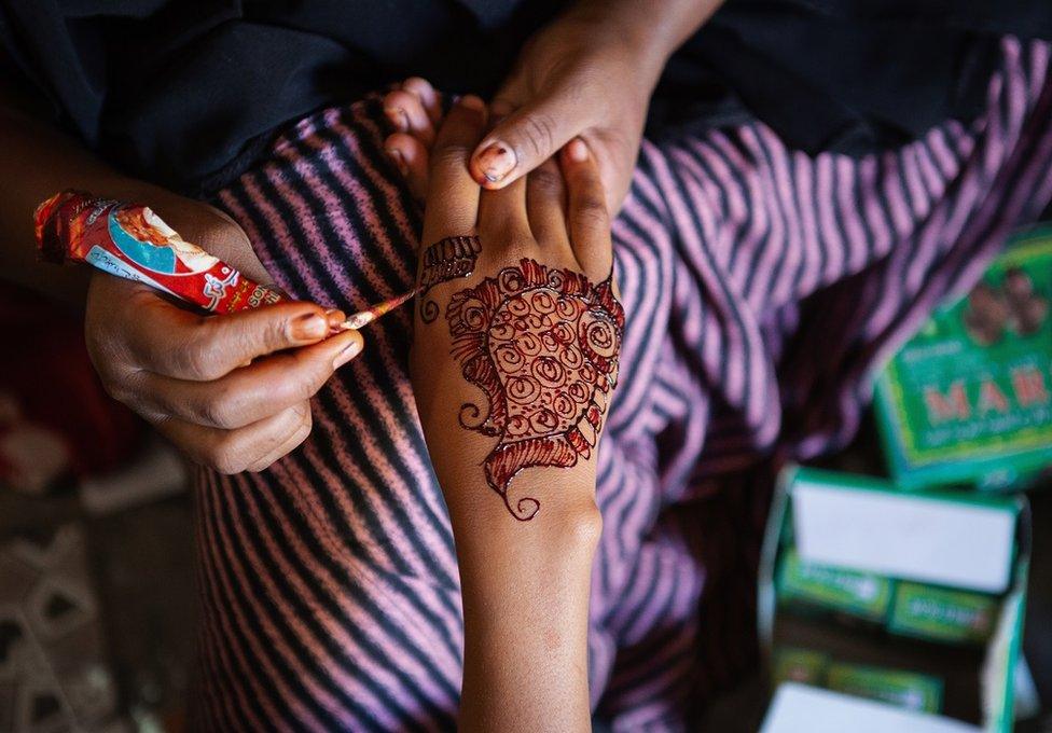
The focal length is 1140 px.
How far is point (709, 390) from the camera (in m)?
0.543
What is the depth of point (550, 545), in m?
0.433
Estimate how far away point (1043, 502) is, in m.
0.591
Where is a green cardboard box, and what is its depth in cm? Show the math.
Position in the image: (833, 588)
Edge pixels: (778, 574), (890, 603)
Span in the image = √((890 − 778)² + (603 − 574)²) = 116 px
Real span ≈ 5.9 cm
Depth = focal length × real span / span in the image = 1140 × 5.9 / 116 = 58.0 cm
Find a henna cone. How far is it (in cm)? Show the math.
Position in the image: (141, 252)
Edge pixels: (36, 211), (277, 302)
Span in the image = √((277 − 36)² + (302 − 211)²) = 258 px
Real span ≈ 9.0 cm
Depth = focal length × real span / span in the image = 1140 × 9.0 / 258 = 39.8 cm
